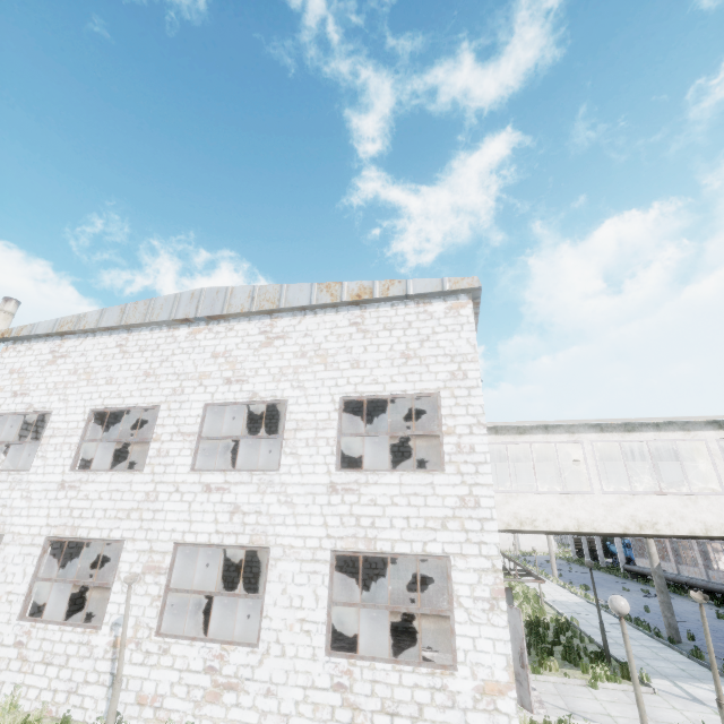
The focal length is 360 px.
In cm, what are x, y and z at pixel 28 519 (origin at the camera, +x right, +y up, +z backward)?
(-1039, -492, -1129)

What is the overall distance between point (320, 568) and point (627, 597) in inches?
1224

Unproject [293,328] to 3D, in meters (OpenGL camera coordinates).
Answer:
(-2.26, 1.10, -11.96)

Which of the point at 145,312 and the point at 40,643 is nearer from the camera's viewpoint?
the point at 40,643

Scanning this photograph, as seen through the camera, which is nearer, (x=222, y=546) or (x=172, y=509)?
(x=222, y=546)

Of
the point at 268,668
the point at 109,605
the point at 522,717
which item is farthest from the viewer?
the point at 109,605

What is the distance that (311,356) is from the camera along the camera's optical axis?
37.3 feet

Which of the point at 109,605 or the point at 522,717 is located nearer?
the point at 522,717

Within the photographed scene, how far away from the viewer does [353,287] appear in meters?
11.7

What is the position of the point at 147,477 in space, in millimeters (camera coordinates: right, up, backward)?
(-6477, -3503, -10938)

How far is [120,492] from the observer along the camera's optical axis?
35.9ft

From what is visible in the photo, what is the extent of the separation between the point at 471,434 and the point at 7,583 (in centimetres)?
1400

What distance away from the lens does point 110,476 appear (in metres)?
11.2

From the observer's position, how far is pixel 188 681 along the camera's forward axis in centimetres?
851

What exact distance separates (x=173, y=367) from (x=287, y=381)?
173 inches

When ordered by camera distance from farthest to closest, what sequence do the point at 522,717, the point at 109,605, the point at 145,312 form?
the point at 145,312 → the point at 109,605 → the point at 522,717

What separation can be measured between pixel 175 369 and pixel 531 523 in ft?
40.2

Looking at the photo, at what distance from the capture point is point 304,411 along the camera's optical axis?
10.7m

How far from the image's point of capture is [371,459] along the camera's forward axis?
62.1 ft

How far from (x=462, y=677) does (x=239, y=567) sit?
14.1 metres

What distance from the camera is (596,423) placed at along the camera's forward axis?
11133mm

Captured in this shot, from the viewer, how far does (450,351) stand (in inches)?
408

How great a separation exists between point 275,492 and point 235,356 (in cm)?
469
